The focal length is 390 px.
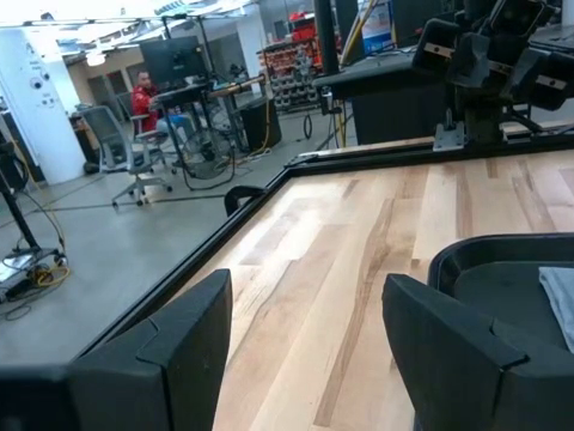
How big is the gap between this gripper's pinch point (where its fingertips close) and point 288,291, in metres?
0.330

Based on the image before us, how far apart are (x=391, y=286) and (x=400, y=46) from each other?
138.3 centimetres

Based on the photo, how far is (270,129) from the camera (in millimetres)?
4344

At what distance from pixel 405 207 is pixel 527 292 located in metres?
0.236

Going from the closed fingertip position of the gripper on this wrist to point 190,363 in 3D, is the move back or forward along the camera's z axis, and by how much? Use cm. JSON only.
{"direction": "back", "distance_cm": 4.0}

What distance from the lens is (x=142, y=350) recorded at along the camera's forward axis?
0.061 metres

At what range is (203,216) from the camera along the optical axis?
10.136 ft

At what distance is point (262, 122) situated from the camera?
4.309m

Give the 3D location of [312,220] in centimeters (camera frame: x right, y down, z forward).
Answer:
(3.8, 0.8, 59.2)

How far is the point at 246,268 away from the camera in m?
0.504

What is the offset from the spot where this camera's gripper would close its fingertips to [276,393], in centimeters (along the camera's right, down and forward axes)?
(-1.4, 12.2, 19.7)

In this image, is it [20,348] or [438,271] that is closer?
[438,271]

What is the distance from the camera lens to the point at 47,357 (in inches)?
72.16

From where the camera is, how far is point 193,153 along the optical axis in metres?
4.121

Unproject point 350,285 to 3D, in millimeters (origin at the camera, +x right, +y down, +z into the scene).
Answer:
(68, 75, 418)

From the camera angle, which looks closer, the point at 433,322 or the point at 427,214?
the point at 433,322

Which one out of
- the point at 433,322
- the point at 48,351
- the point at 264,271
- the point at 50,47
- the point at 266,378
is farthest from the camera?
the point at 50,47

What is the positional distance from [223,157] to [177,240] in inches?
65.10

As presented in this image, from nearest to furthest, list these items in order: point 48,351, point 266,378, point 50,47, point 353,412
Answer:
point 353,412 < point 266,378 < point 48,351 < point 50,47

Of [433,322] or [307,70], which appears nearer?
[433,322]

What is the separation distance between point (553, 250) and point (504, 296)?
0.080 meters

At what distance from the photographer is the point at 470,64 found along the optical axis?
47.0cm

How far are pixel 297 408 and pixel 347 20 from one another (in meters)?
1.352

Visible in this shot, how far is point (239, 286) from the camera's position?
1.531 feet

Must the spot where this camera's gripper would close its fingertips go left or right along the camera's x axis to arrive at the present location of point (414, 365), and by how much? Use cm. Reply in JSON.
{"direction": "right", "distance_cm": 2.3}

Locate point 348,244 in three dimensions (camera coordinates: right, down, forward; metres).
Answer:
(0.078, 0.038, 0.500)

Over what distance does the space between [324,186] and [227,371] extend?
0.443 m
